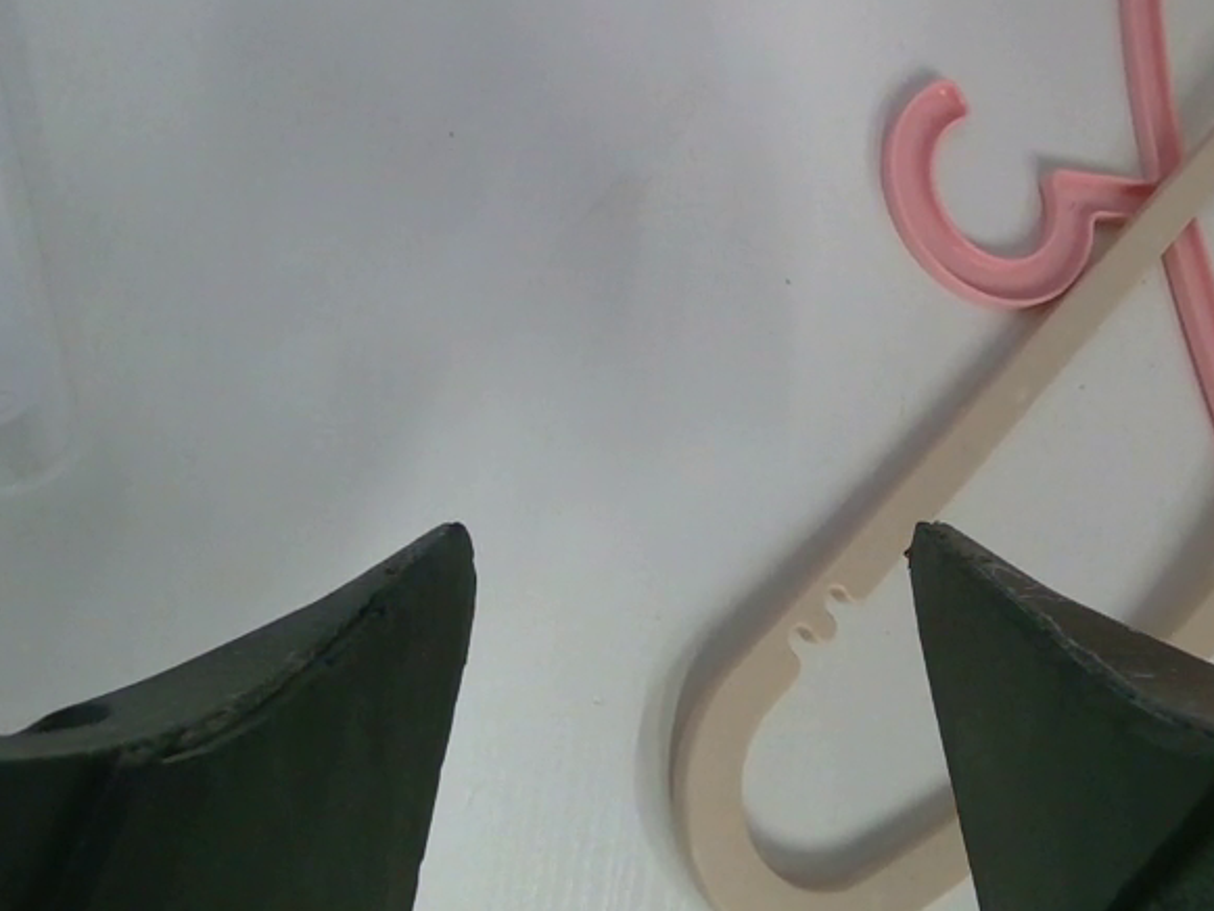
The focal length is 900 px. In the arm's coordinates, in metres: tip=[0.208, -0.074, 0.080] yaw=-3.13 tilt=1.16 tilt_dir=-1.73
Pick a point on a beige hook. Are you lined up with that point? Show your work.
Beige hook: at (755, 895)
Where the gripper would land, going straight down: (578, 584)
Gap right in the image: about 0.044 m
Gap up in the image: about -0.074 m
Image right, in the arm's axes = (cos(yaw), sin(yaw)) = (cos(-3.13), sin(-3.13)) = (-1.000, -0.012)
Image up, in the arm's axes = (-sin(yaw), cos(yaw)) = (0.012, -1.000)
Move = gap right * image right + gap up * image up = 0.044 * (-1.000, -0.012) + (-0.074) * (0.012, -1.000) = (-0.045, 0.073) m
Target = tip + move = (0.208, -0.074) + (-0.045, 0.073) = (0.163, -0.001) m
Distance to move = sqrt((-0.045)^2 + 0.073^2) = 0.086 m
Lined up (within 0.02 m)? 0.086 >= 0.02, so no
